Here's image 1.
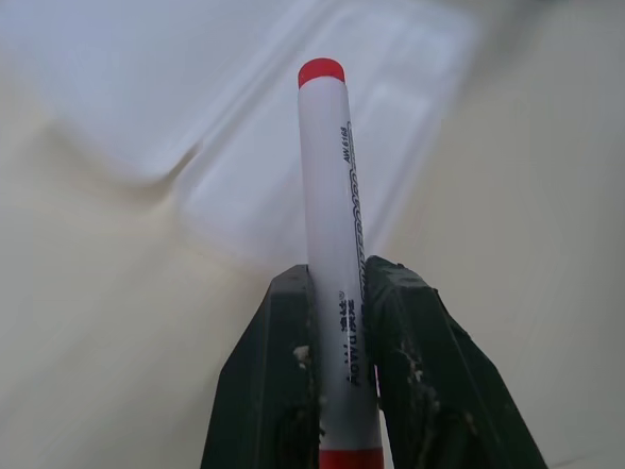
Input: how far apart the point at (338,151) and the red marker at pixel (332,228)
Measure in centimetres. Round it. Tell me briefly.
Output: It's about 2 centimeters.
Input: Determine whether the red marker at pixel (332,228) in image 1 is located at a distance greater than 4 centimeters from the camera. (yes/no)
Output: yes
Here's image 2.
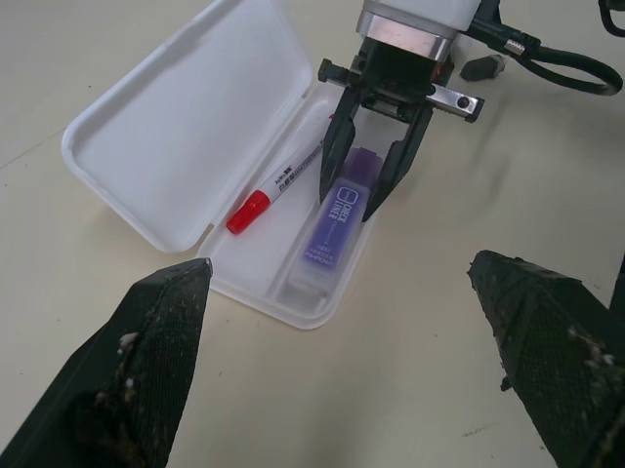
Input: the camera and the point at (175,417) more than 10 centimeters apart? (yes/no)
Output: no
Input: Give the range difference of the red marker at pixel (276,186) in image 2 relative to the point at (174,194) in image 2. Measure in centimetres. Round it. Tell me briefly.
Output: 4 centimeters behind.
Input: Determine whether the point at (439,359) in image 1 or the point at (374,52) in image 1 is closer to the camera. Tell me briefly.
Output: It looks like the point at (439,359) in image 1 is nearer.
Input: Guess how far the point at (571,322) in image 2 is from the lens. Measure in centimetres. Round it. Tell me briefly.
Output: The camera is 7 centimeters from the point at (571,322) in image 2.
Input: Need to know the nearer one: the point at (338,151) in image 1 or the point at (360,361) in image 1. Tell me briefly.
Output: The point at (360,361) in image 1, by the look of it.
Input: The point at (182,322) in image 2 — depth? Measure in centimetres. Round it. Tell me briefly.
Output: Around 8 centimeters.
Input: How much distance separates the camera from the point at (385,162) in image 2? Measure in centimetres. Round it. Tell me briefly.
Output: It's 24 centimeters away.
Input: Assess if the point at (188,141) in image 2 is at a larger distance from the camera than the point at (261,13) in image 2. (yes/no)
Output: no
